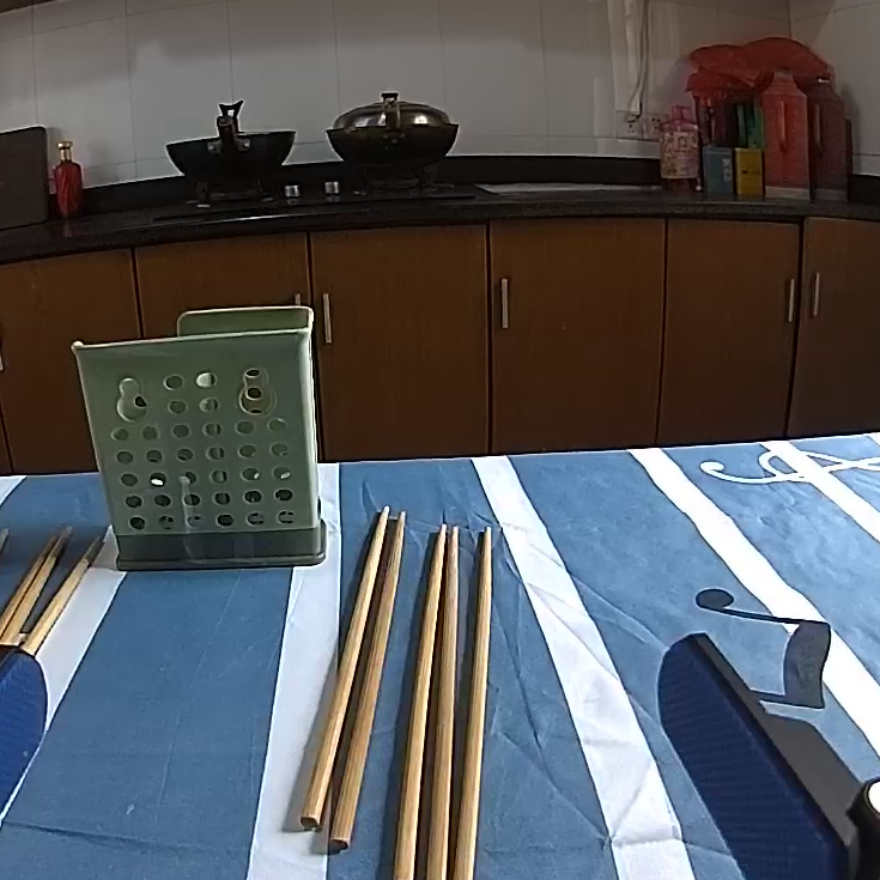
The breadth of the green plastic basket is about 129 mm.
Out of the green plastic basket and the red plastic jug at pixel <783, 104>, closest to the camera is the green plastic basket.
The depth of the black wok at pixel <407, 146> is 1634 mm.
